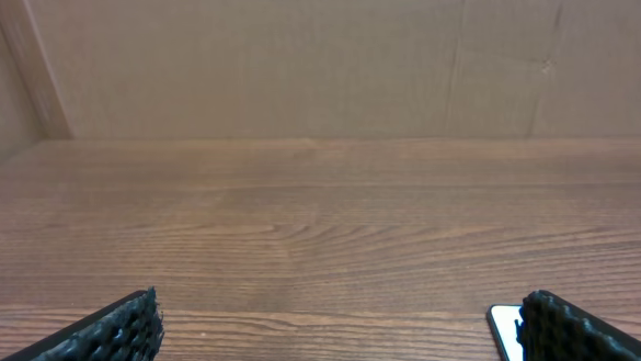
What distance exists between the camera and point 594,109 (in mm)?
570

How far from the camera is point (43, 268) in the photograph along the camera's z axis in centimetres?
35.5

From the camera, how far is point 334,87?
58.1cm

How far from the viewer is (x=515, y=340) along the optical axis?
3.34 inches

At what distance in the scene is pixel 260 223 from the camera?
16.16 inches

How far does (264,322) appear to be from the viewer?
0.291m

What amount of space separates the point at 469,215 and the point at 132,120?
57.0cm

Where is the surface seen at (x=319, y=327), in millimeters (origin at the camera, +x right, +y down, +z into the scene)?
(-1, 118, 283)

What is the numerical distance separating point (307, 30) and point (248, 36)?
3.64 inches

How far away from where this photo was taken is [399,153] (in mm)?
557

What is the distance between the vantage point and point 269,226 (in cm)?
40.4

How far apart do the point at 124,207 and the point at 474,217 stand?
1.396 ft

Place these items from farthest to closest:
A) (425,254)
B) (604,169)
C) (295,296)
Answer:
1. (604,169)
2. (425,254)
3. (295,296)

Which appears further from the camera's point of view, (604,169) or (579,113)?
(579,113)

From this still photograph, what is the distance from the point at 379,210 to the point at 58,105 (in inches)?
23.14

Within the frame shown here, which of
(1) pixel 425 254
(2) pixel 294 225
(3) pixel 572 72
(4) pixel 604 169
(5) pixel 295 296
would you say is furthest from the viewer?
(3) pixel 572 72

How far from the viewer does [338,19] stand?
21.01 inches

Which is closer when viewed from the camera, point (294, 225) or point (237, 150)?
point (294, 225)

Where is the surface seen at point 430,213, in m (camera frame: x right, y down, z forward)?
(0.129, 0.039, 0.414)

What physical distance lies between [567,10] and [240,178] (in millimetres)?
532

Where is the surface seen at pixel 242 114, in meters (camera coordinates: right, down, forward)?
(-0.132, -0.112, 0.613)

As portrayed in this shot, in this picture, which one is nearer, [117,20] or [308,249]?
[308,249]

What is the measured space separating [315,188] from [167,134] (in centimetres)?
32.6
